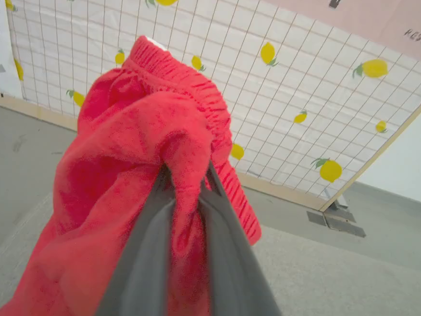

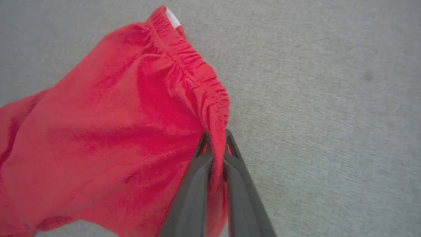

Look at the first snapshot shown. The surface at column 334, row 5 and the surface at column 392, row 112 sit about 0.34 metres from each other.
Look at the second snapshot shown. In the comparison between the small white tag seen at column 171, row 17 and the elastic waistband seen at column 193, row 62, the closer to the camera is the elastic waistband.
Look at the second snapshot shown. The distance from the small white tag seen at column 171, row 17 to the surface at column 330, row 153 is 0.20 metres.
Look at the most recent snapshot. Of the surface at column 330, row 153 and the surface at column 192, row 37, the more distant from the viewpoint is the surface at column 192, row 37.
